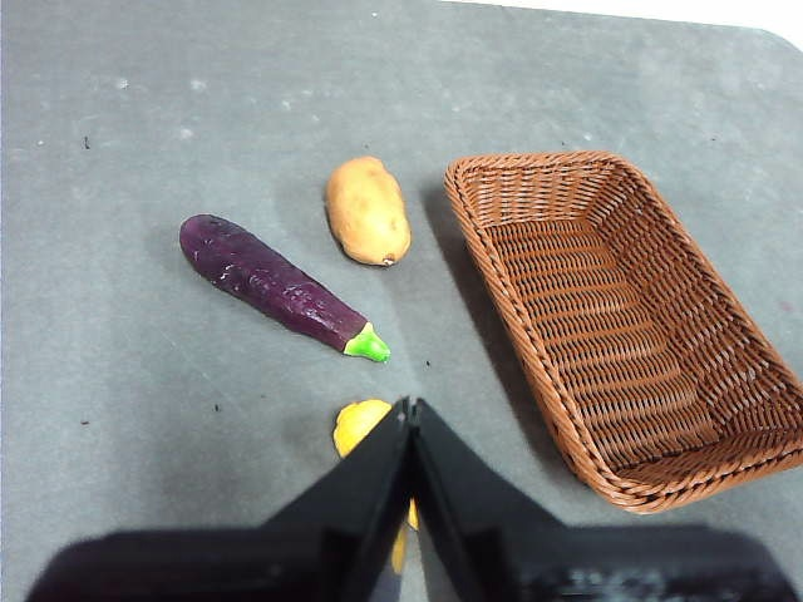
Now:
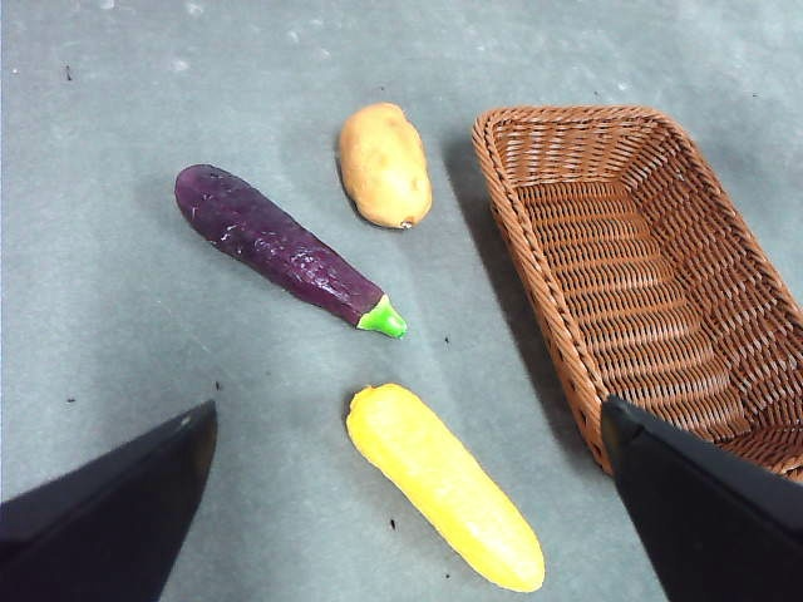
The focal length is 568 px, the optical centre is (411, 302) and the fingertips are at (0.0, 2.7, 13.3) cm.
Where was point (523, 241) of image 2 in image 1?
[492, 270]
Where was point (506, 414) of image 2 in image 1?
[484, 429]
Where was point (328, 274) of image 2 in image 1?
[316, 304]
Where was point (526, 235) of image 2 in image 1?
[494, 264]
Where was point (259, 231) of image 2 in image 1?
[253, 269]
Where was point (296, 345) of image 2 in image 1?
[288, 371]
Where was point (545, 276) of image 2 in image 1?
[512, 299]
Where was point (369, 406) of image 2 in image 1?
[353, 419]
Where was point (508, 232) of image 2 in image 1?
[479, 264]
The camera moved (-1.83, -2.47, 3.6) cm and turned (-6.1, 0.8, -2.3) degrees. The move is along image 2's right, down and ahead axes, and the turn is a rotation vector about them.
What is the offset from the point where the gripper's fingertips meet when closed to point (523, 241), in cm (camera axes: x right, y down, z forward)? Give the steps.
Match in image 1: (492, 270)
Lens distortion: small
With the camera's turn undone = (492, 270) rotated by (6.1, -0.8, 2.3) degrees = (487, 212)
Parallax in x = 487 - 523 = -36 px
Pixels from centre = 487 - 411 = 76 px
Depth = (focal length * move right - pixels from centre * move ahead) / parallax = (568 * (-1.83) - 76 * 3.6) / (-36) = (-1039.44 - 273.6) / (-36) = -1313.04 / (-36) = 36.5 cm
Right of the camera = (x - centre x) * depth / focal length = (523 - 411) * 36.5 / 568 = 7.2 cm
Down from the camera = (y - centre y) * depth / focal length = (241 - 302) * 36.5 / 568 = -3.9 cm
From the fingertips = (right, down, depth) - fingertips = (7.2, -3.9, 36.5) - (0.0, 2.7, 13.3) = (7.2, -6.6, 23.2) cm
Between the fingers? no
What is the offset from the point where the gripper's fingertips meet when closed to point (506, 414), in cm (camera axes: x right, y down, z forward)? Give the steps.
Match in image 1: (484, 429)
Lens distortion: small
With the camera's turn undone = (484, 429) rotated by (6.1, -0.8, 2.3) degrees = (471, 369)
Parallax in y = 369 - 414 = -45 px
Pixels from centre = 369 - 302 = 67 px
Depth = (focal length * move down - pixels from centre * move ahead) / parallax = (568 * (-2.47) - 67 * 3.6) / (-45) = (-1402.96 - 241.2) / (-45) = -1644.16 / (-45) = 36.5 cm
Right of the camera = (x - centre x) * depth / focal length = (506 - 411) * 36.5 / 568 = 6.1 cm
Down from the camera = (y - centre y) * depth / focal length = (414 - 302) * 36.5 / 568 = 7.2 cm
From the fingertips = (right, down, depth) - fingertips = (6.1, 7.2, 36.5) - (0.0, 2.7, 13.3) = (6.1, 4.5, 23.2) cm
Between the fingers? no
